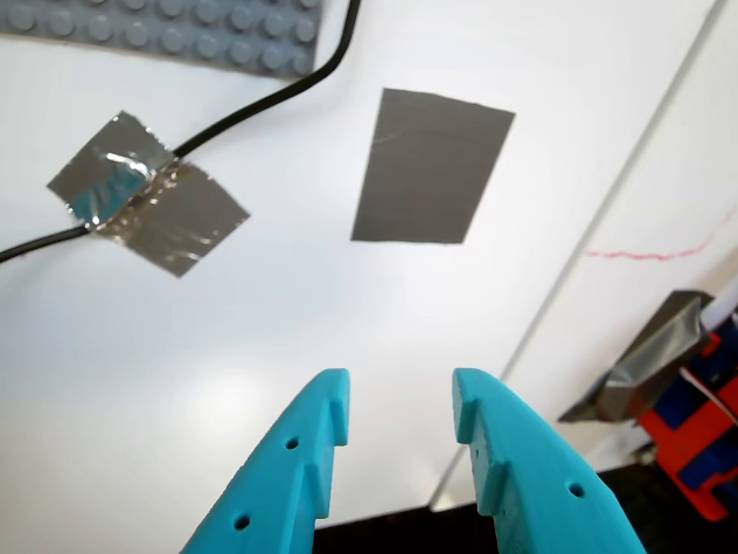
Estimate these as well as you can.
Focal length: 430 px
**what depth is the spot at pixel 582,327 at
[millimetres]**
250 mm

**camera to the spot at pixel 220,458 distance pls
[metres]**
0.218 m

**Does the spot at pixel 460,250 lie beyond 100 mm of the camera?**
yes

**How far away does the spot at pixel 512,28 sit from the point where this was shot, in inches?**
5.5 in

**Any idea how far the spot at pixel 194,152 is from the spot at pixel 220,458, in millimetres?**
159 mm

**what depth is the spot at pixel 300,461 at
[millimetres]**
88 mm

